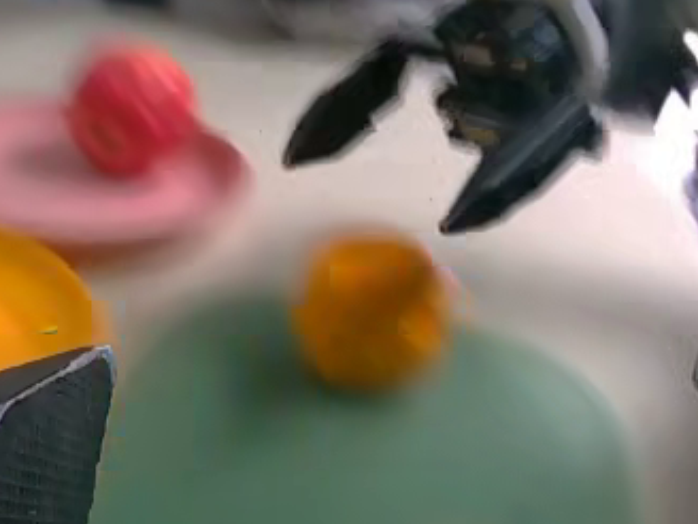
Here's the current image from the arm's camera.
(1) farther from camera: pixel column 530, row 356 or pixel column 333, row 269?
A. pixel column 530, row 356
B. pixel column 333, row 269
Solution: A. pixel column 530, row 356
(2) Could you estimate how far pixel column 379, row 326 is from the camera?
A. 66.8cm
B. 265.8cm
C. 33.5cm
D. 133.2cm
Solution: C. 33.5cm
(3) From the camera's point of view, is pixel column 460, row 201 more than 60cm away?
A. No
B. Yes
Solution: A. No
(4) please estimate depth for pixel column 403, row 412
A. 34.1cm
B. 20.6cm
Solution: A. 34.1cm
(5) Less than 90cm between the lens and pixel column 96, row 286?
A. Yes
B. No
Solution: A. Yes
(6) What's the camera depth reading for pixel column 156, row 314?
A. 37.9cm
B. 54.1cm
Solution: A. 37.9cm
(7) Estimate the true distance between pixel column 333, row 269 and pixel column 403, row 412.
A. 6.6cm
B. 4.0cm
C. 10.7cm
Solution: A. 6.6cm
